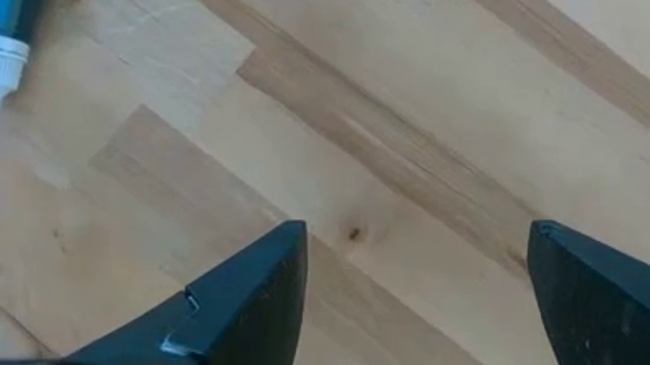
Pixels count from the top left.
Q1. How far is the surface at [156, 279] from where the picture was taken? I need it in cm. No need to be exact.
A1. 20 cm

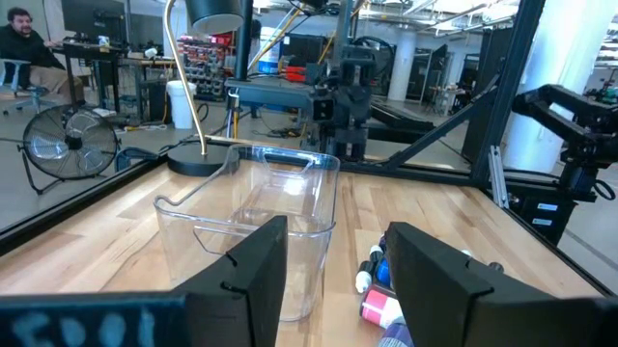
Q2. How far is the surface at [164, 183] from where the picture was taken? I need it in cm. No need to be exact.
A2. 49 cm

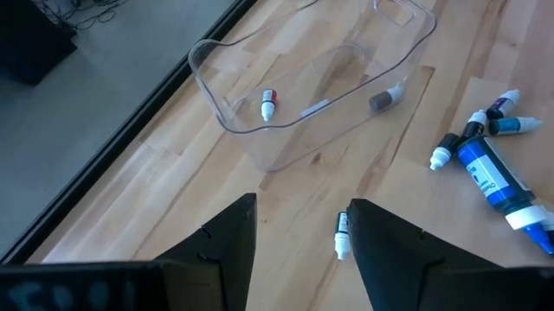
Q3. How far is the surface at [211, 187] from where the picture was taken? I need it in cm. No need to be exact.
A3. 37 cm

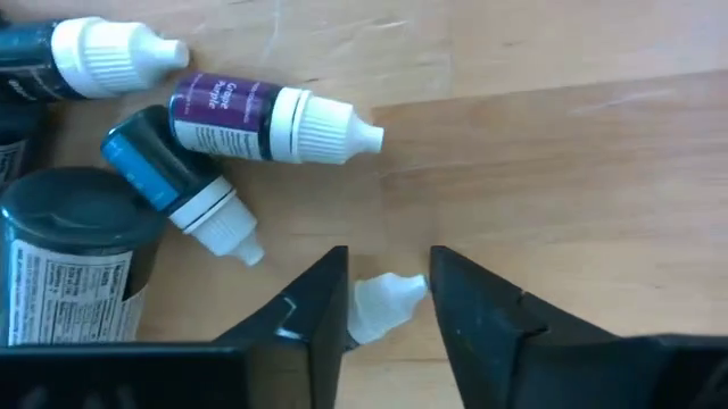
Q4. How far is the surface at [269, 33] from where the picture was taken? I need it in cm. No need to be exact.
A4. 9 cm

